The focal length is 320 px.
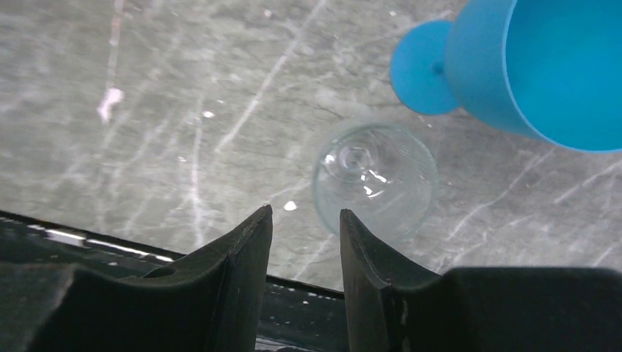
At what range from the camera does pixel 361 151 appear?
27.9 centimetres

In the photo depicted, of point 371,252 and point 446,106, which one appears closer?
point 371,252

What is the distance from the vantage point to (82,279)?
0.035 m

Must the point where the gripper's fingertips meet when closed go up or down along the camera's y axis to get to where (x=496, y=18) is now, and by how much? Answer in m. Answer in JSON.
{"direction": "up", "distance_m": 0.073}

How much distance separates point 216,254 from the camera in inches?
3.49

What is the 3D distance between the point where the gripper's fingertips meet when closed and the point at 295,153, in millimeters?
135

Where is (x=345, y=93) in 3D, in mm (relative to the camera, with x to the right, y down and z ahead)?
(24, -68, 267)

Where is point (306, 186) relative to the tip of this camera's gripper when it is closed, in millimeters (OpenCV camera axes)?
(-3, -8, 137)

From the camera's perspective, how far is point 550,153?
282mm

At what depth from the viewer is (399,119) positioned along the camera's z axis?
273 mm

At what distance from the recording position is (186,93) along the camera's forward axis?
10.45 inches

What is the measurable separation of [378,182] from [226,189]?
5.38 inches

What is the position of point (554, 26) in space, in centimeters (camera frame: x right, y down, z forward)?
(11.6, -7.2, 15.3)

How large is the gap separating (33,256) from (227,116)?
23.1 centimetres

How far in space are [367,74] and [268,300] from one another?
0.229 m

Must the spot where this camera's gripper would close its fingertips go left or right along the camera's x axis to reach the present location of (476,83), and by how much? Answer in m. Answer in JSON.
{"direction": "right", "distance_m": 0.072}

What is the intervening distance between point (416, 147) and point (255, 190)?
0.148 metres

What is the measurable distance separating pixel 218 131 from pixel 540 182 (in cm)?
29.2

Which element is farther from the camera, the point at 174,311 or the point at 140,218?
the point at 140,218

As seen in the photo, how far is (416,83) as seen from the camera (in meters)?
0.264

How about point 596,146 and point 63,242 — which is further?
point 63,242

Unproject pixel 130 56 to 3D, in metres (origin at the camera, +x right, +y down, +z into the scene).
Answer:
(-0.153, -0.096, 0.258)

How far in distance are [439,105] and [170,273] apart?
25.3cm

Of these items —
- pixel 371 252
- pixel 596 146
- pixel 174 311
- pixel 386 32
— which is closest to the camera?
pixel 174 311

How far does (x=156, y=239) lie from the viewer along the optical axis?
0.969 ft

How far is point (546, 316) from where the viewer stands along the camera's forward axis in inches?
1.19

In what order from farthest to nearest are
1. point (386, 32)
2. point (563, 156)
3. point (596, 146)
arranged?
point (563, 156) → point (386, 32) → point (596, 146)
